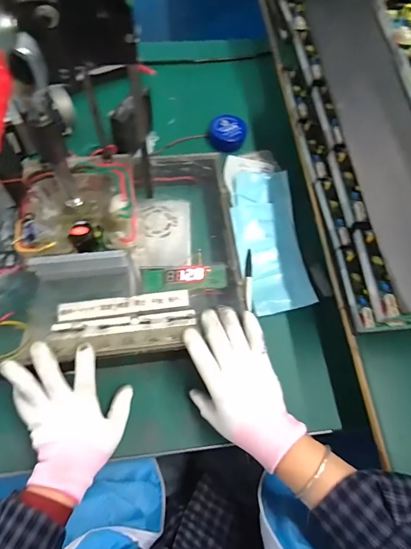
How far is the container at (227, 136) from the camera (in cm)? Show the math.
Opposite edges: (207, 133), (247, 133)
Physical size ≈ 7.3 cm
Size in the image = 247 − 207 = 40 px
Focal length ≈ 360 px
Distance = focal length × physical size / size in the image = 360 × 7.3 / 40 = 65.7 cm
